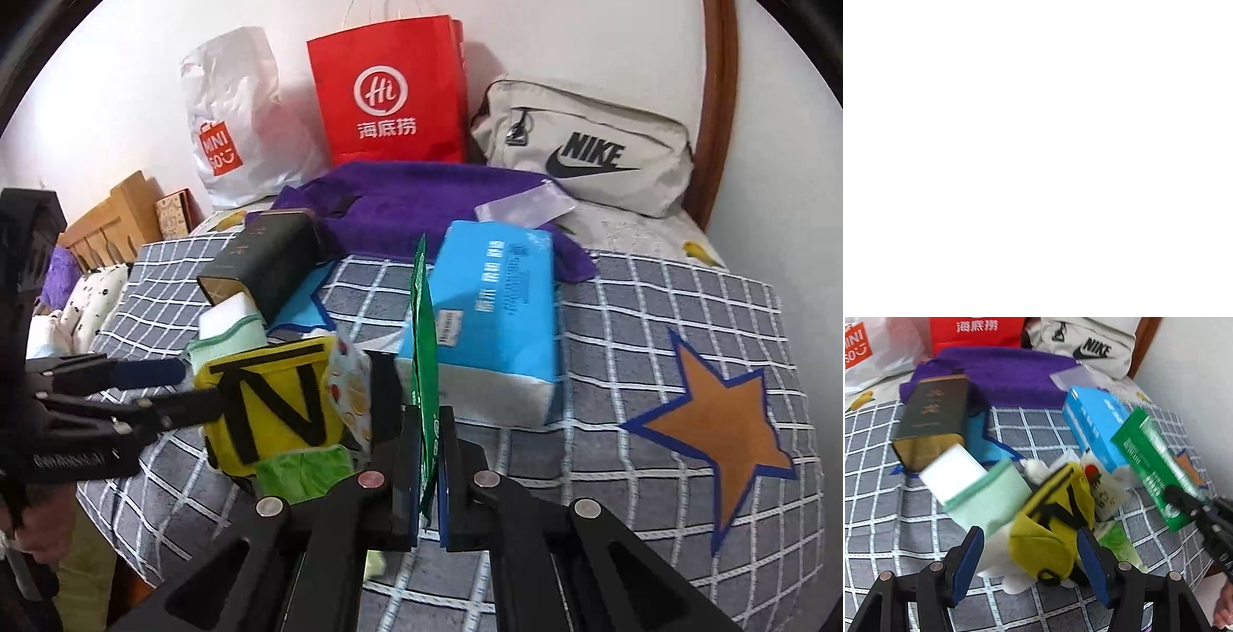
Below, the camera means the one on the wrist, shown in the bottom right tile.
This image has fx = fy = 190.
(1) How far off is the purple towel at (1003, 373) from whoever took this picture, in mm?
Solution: It's 337 millimetres away.
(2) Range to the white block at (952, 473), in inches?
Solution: Around 5.7 inches.
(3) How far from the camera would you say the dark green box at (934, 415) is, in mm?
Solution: Roughly 158 millimetres.
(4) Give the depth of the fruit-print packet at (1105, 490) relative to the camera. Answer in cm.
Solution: 17.6 centimetres or so.
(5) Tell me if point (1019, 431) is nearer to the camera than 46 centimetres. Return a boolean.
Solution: True
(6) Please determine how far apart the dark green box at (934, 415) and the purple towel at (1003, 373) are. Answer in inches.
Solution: They're about 9.2 inches apart.
